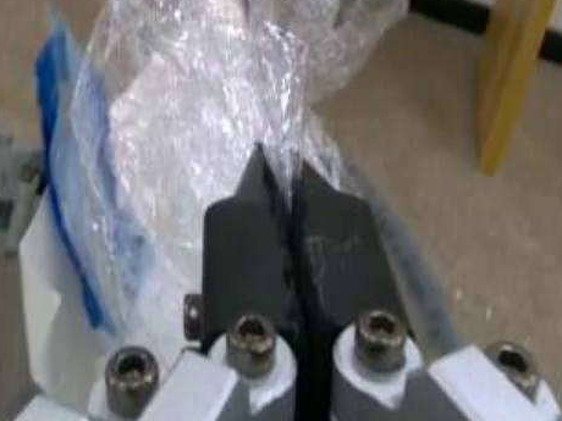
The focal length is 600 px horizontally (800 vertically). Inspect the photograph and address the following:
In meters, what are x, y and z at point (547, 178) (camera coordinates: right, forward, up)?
(0.435, 1.024, 0.040)

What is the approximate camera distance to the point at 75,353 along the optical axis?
0.207 meters

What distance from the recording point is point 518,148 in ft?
3.515

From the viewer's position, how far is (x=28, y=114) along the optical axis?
83.3cm

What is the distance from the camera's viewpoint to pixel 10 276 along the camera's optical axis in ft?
0.826

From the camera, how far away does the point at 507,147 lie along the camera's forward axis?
106.7 cm

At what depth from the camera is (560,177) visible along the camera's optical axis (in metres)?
1.031

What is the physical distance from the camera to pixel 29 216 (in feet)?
0.776

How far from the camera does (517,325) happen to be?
774mm

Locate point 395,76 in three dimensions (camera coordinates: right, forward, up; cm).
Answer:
(21.5, 116.2, 19.4)

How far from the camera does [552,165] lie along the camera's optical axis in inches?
41.64

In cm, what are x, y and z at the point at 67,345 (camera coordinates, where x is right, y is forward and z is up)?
(-7.6, 20.6, -3.6)
